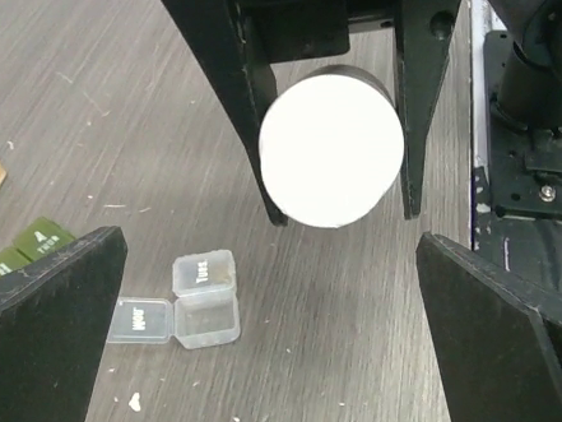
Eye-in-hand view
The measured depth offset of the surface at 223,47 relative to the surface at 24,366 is 0.080 m.
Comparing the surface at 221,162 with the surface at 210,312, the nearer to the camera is the surface at 210,312.
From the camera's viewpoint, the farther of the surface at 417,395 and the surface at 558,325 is the surface at 417,395.
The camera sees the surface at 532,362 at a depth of 0.087 m.
